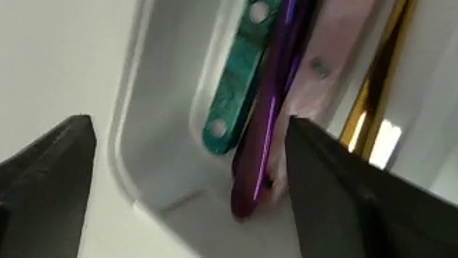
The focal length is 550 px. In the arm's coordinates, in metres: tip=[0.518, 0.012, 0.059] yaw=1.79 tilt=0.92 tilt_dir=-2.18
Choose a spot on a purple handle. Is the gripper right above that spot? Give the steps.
Purple handle: at (282, 83)
Where the gripper would land: (259, 100)
Offset right in the image: about 0.009 m
Offset up in the image: about 0.007 m
Image right, in the arm's axes = (cos(yaw), sin(yaw)) = (cos(1.79), sin(1.79)) = (-0.217, 0.976)
Image up, in the arm's axes = (-sin(yaw), cos(yaw)) = (-0.976, -0.217)
Move = offset right * image right + offset up * image up = 0.009 * (-0.217, 0.976) + 0.007 * (-0.976, -0.217) = (-0.009, 0.007) m
Goal = tip + move = (0.518, 0.012) + (-0.009, 0.007) = (0.509, 0.019) m
Distance to move = sqrt((-0.009)^2 + 0.007^2) = 0.011 m
Lined up (within 0.02 m)? 0.011 < 0.02, so yes
